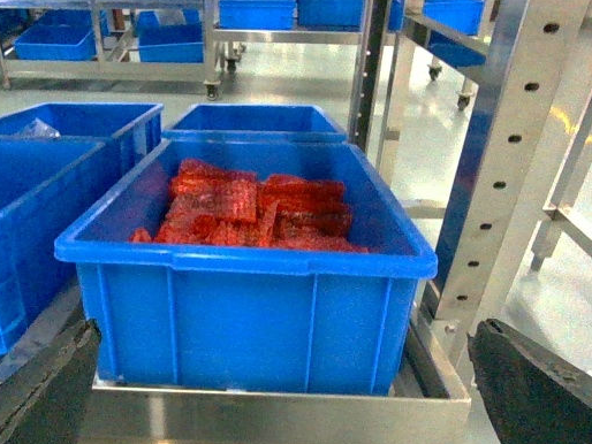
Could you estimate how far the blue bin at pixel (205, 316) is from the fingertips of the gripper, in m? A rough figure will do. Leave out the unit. 0.35
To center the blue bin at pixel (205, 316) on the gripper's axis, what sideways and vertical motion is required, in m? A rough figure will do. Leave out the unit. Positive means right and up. -0.05, -0.23
